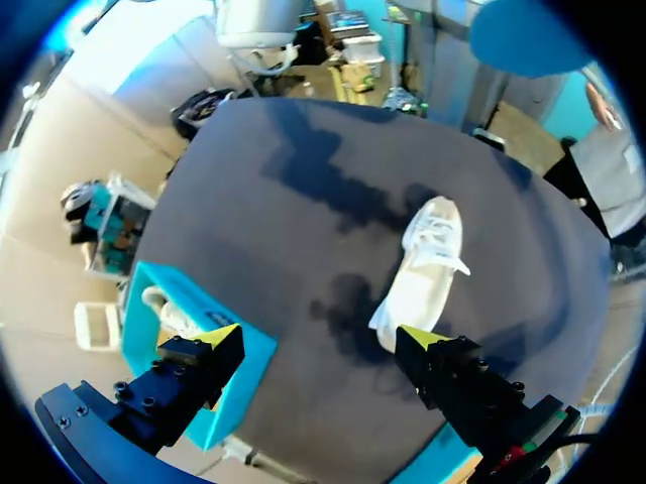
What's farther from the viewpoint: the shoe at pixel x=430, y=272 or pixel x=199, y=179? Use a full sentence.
From the camera's viewpoint, the farther of the shoe at pixel x=430, y=272 and pixel x=199, y=179 is pixel x=199, y=179.

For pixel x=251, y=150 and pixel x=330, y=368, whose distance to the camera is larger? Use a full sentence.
From the camera's viewpoint, the farther of pixel x=251, y=150 and pixel x=330, y=368 is pixel x=251, y=150.

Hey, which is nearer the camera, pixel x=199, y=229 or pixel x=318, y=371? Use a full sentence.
Comparing pixel x=199, y=229 and pixel x=318, y=371, the smaller distance from the camera belongs to pixel x=318, y=371.

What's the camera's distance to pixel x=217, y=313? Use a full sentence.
Seen from the camera, pixel x=217, y=313 lies at a depth of 389 mm.

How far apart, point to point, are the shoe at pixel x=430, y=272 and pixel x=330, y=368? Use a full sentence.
The shoe at pixel x=430, y=272 and pixel x=330, y=368 sit about 256 mm from each other.

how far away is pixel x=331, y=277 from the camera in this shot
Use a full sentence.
Pixel x=331, y=277 is at a depth of 409 mm.

